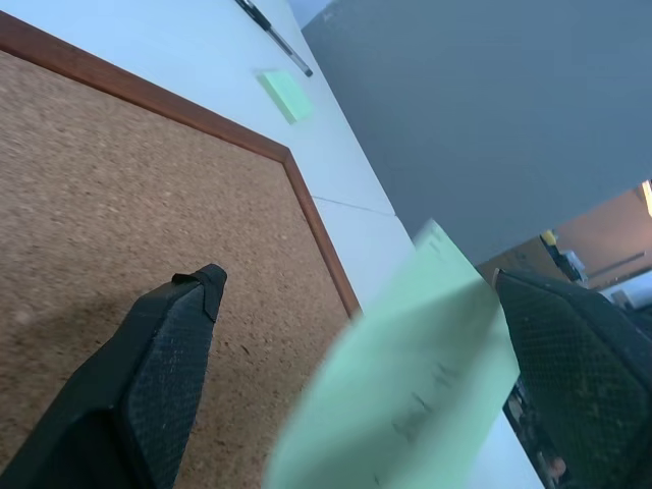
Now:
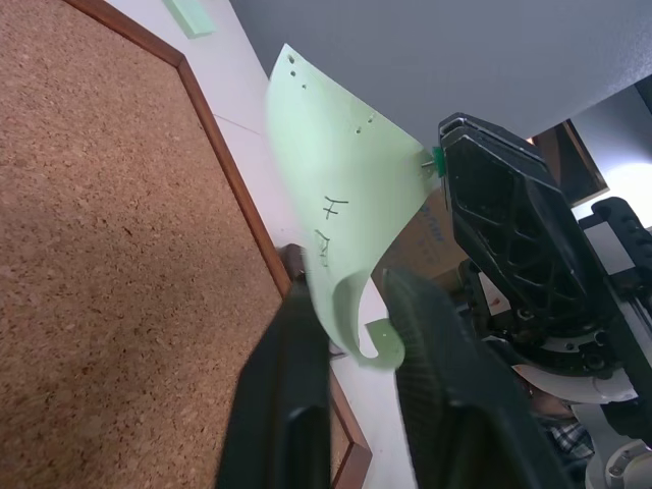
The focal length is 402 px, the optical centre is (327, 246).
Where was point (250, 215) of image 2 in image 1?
[349, 305]
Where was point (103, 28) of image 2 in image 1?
[224, 143]
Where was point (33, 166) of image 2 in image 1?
hidden
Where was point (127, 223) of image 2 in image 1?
[245, 341]
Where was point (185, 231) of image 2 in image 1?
[293, 337]
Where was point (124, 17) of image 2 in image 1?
[241, 128]
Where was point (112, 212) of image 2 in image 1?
[232, 332]
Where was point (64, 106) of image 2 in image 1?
[195, 233]
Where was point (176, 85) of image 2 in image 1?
[282, 180]
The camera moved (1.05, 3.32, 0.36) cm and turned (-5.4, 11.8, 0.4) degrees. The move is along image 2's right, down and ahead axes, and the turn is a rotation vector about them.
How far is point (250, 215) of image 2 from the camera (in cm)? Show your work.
Match in image 1: (349, 305)
Lens distortion: small
Without the rotation = (349, 305) rotated by (5.4, -11.8, -0.4) degrees = (266, 267)
Disparity in y = 267 - 215 = 52 px
Pixels from centre = 267 - 246 = 21 px
Depth = (focal length * move down - pixels from centre * move ahead) / disparity = (402 * 3.32 - 21 * 0.36) / 52 = (1334.64 - 7.56) / 52 = 1327.08 / 52 = 25.5 cm
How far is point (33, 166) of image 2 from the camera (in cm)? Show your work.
Match in image 1: hidden, so can't triangulate
Estimated depth ~ 12.7 cm
